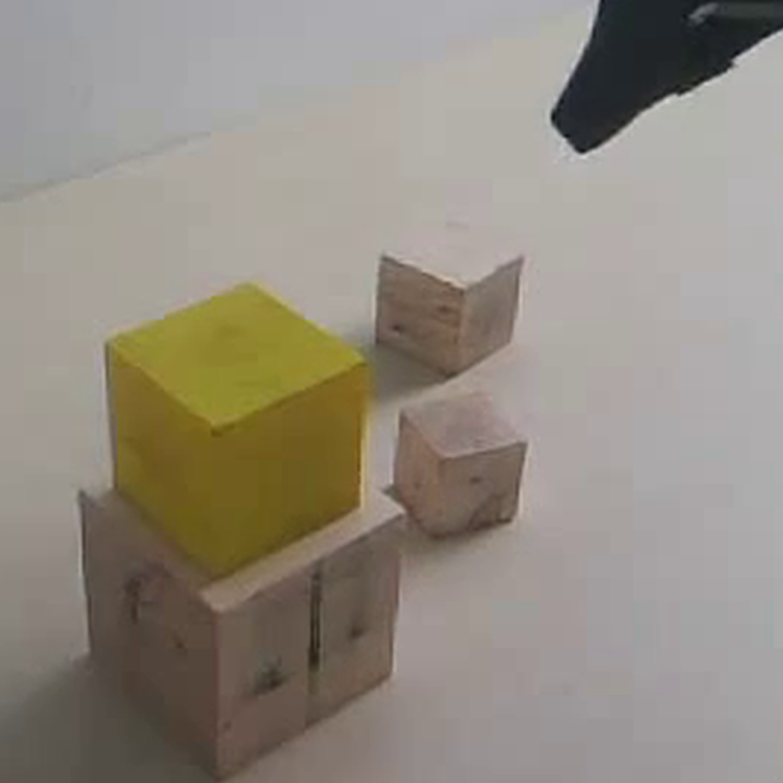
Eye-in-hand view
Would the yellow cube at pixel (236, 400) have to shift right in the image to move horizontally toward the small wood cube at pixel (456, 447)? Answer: Yes.
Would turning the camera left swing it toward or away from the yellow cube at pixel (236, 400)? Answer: Toward.
